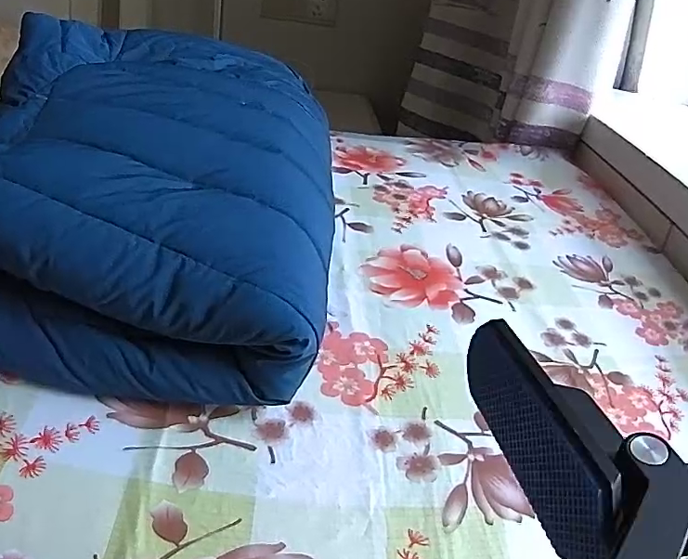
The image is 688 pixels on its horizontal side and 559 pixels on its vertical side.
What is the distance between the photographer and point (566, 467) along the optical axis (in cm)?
8.1

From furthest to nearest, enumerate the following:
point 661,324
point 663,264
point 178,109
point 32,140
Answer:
point 663,264 > point 661,324 > point 178,109 > point 32,140

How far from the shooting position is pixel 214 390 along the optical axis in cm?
25.3

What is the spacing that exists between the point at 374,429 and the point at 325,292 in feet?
0.241

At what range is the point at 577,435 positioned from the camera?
0.268 ft

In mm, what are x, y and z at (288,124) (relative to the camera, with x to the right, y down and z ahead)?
(-34, -97, 351)

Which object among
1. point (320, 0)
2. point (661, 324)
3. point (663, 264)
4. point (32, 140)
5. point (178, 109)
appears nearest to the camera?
point (32, 140)

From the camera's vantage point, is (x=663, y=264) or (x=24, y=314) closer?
(x=24, y=314)

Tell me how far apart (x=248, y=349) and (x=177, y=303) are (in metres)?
0.037

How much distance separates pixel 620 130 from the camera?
0.599 meters

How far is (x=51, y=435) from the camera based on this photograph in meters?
0.232

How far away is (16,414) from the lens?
234 mm

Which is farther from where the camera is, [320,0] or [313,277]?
[320,0]

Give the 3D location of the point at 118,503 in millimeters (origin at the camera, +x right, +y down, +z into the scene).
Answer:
(-87, 97, 212)

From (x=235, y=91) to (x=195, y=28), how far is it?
969mm

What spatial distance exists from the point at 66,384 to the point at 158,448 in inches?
2.20

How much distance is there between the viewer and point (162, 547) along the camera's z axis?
0.202 m

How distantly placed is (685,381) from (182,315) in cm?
32.6

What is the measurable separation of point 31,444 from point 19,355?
0.151 feet

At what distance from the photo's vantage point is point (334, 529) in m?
0.227

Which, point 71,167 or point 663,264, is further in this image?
point 663,264

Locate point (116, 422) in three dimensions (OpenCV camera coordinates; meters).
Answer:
(-0.102, 0.071, 0.248)

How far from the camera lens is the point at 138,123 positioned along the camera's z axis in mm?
289
